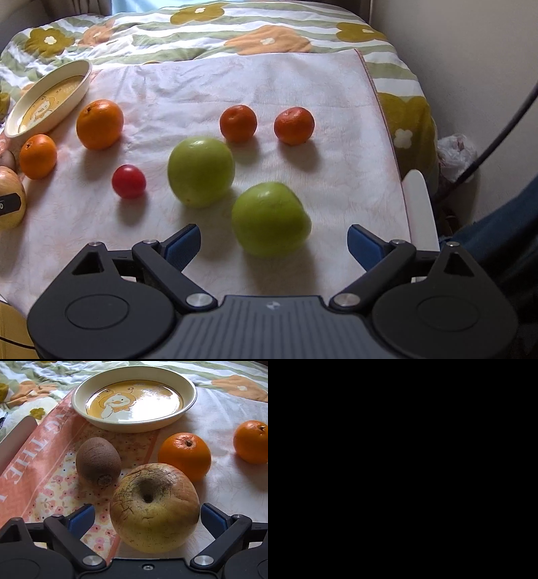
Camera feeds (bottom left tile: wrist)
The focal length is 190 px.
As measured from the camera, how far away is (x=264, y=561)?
0.051 meters

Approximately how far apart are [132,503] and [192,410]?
218mm

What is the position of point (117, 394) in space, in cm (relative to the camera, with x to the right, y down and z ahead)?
(-3.2, -13.6, 31.9)

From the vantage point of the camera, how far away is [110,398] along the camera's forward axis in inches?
12.22

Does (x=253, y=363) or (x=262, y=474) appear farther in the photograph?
(x=253, y=363)

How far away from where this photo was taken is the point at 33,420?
26.0 centimetres

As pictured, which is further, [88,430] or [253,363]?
[253,363]

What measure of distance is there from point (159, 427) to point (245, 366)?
1.043m

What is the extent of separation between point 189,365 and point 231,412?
713 millimetres

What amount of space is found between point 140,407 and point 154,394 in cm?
5.1

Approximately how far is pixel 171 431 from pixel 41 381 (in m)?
0.906

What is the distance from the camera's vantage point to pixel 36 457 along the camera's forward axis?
233mm

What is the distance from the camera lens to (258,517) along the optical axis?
0.166m

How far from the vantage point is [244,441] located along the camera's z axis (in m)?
0.196

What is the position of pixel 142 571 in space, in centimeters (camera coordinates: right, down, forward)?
(0.3, 3.5, 5.9)

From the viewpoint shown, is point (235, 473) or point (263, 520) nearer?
point (263, 520)

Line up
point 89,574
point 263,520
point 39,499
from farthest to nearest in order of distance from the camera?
point 39,499, point 263,520, point 89,574

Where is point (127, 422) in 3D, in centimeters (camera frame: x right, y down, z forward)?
(-0.8, -5.5, 21.8)

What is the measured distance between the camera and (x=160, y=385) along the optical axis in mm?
330

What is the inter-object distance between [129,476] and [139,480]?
1.2 centimetres

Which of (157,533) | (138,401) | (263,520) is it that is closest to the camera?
(157,533)

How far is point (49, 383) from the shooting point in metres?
0.829

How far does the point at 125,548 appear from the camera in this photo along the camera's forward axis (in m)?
0.162
